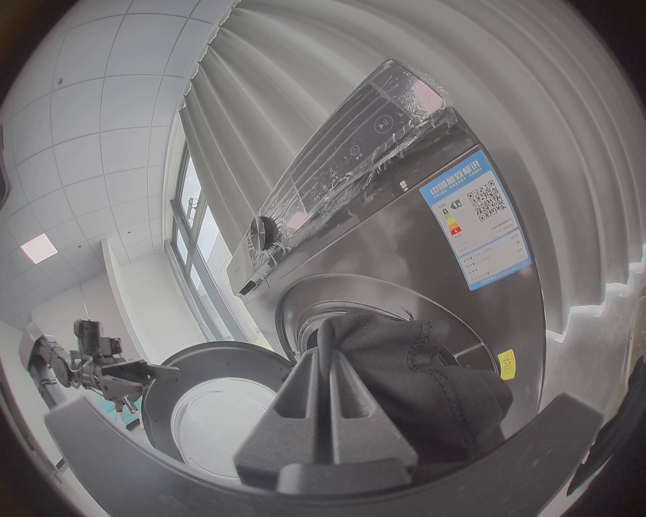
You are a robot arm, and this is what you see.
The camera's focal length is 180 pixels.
From the viewpoint of this photo, the surface at (292, 338) is 15.3 inches away.
Taking the surface at (420, 186) as the reference, the surface at (267, 316) is farther away by 10.7 inches.
Depth comparison of the surface at (391, 128) and the surface at (189, 199): the farther is the surface at (189, 199).
The distance between the lens and the surface at (343, 143) is 6.4 inches.
The distance between the lens and the surface at (332, 172) is 7.0 inches.
